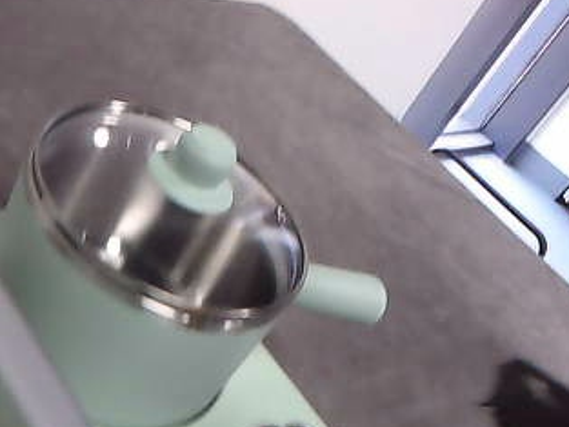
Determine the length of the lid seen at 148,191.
I'd put the lid seen at 148,191 at 15.1 cm.

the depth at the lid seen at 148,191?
Roughly 40.9 cm from the viewpoint.

